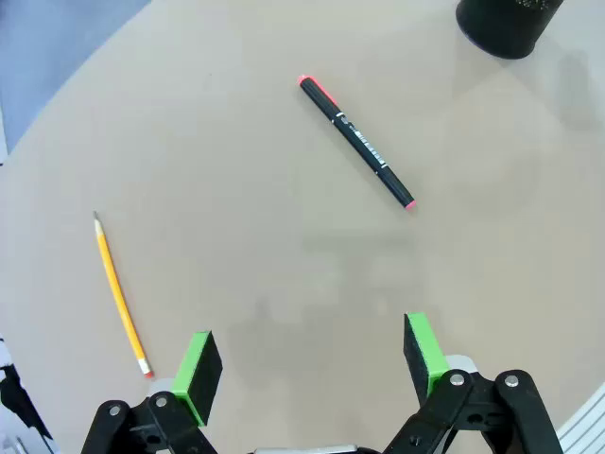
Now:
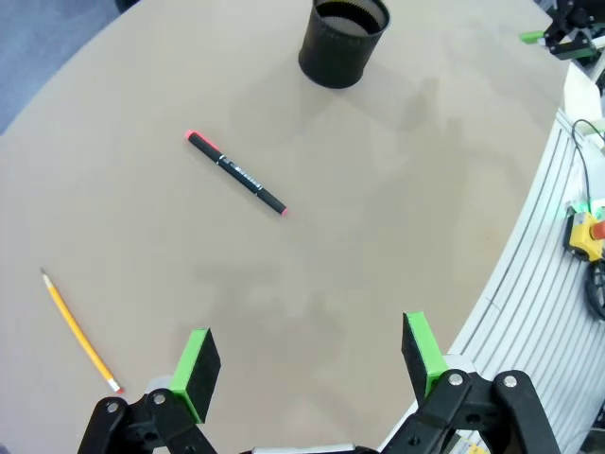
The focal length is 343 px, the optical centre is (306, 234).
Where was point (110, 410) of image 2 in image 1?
on the gripper
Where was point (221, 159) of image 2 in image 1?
[338, 117]
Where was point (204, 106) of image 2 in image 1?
[327, 49]
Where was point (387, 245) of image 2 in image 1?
[532, 282]
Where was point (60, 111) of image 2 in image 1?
[153, 38]
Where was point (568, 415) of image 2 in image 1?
out of view
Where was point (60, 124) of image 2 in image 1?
[150, 52]
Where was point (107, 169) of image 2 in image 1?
[192, 109]
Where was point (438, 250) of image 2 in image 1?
[588, 303]
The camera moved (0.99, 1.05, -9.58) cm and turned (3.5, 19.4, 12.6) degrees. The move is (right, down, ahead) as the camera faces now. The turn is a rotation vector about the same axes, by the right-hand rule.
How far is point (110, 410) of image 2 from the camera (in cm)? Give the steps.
Match in image 1: it moves with the camera, so can't triangulate
Depth by eye ≈ 8.5 cm
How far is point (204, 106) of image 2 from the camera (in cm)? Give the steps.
Match in image 1: (327, 49)
Lens distortion: too large to triangulate
Depth by eye ≈ 35.7 cm
